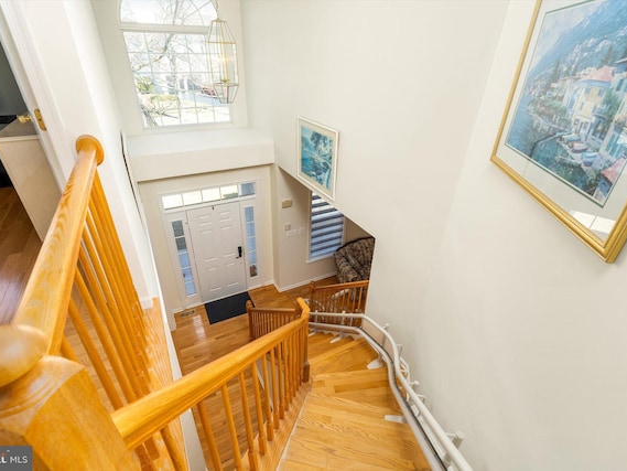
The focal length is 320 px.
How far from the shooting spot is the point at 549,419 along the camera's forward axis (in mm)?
1156

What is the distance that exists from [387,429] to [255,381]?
1483mm

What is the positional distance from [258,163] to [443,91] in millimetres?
3463

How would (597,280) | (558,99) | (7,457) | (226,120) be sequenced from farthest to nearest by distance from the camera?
1. (226,120)
2. (558,99)
3. (597,280)
4. (7,457)

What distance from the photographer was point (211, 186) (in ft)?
16.6

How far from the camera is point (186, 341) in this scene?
5182 mm

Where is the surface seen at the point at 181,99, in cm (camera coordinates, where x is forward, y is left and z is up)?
(522, 216, 221)

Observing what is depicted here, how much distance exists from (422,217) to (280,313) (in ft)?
7.09

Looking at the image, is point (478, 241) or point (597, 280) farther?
point (478, 241)

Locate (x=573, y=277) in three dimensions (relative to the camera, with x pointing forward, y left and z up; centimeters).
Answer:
(111, -88, -14)

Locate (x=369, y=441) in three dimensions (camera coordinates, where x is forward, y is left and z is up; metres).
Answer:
(2.06, -0.36, -1.31)

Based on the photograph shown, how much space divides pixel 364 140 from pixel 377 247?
1.07 meters

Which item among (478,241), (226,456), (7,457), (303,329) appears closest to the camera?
(7,457)

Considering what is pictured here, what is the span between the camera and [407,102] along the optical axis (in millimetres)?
2498

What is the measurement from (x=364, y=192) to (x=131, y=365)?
101 inches

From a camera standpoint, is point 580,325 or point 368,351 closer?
point 580,325

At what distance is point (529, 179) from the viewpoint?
4.38 ft

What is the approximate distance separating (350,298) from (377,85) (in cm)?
305

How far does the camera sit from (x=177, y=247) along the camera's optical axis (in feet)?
17.4

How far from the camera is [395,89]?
2595 mm

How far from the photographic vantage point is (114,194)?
176 cm

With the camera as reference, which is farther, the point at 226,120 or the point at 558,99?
the point at 226,120

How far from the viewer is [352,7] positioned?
2.86 metres
